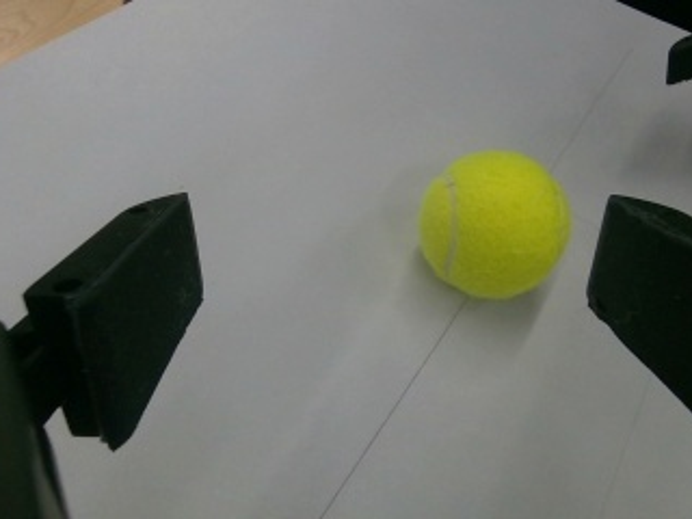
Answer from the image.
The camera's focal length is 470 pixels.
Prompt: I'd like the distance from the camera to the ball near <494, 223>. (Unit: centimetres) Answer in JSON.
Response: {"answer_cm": 18.3}

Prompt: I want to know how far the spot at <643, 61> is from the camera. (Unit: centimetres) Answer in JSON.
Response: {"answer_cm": 35.2}

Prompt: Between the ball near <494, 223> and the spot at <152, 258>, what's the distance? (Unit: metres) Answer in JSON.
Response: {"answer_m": 0.138}

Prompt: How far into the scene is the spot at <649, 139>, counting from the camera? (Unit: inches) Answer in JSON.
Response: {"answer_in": 12.0}

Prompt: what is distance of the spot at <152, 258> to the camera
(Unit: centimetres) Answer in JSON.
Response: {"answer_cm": 8.2}

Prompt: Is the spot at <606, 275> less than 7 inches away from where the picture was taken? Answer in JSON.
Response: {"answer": true}

